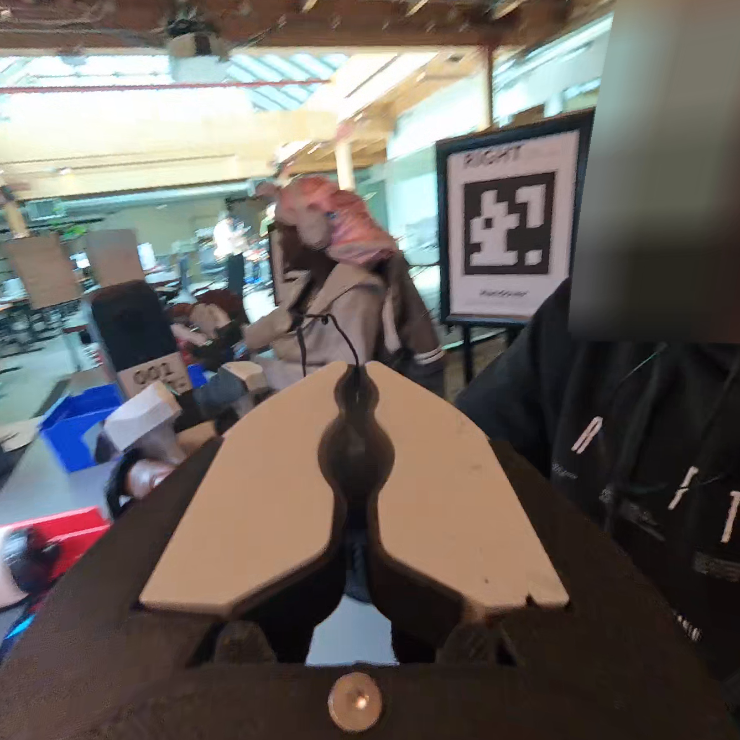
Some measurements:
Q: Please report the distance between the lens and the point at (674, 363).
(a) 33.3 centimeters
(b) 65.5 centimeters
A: a
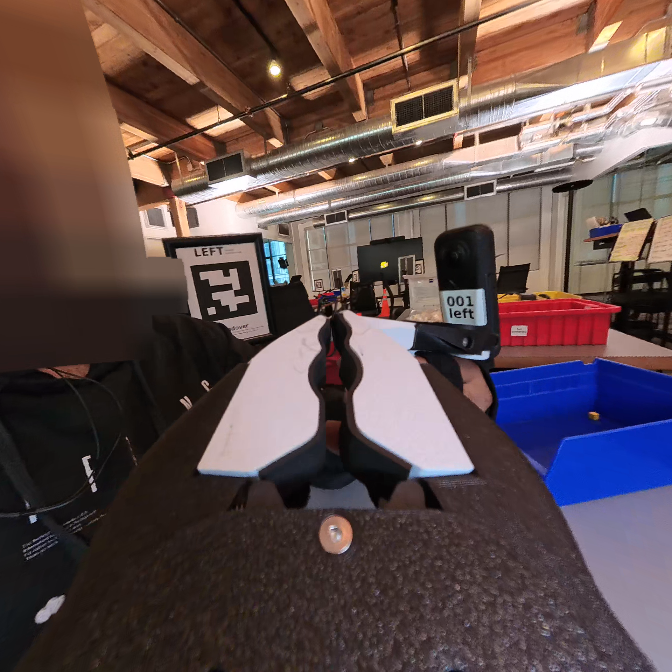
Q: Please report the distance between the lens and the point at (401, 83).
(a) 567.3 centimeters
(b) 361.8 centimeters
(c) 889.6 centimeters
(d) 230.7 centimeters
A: b
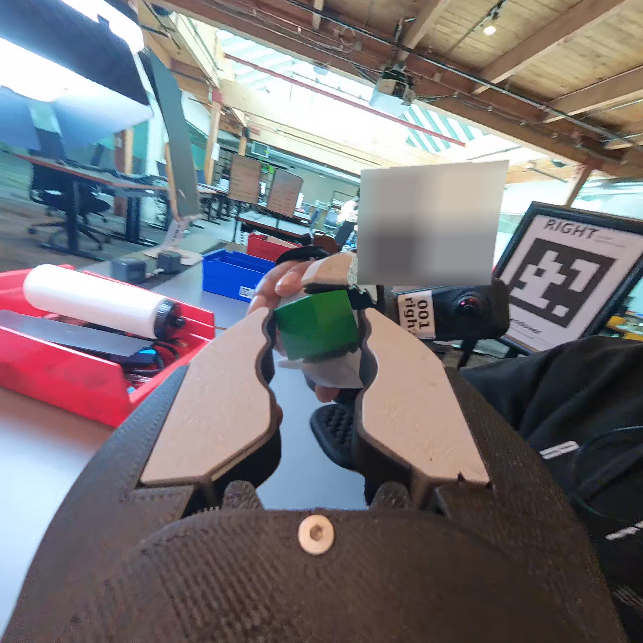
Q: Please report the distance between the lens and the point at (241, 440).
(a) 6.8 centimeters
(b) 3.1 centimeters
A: a
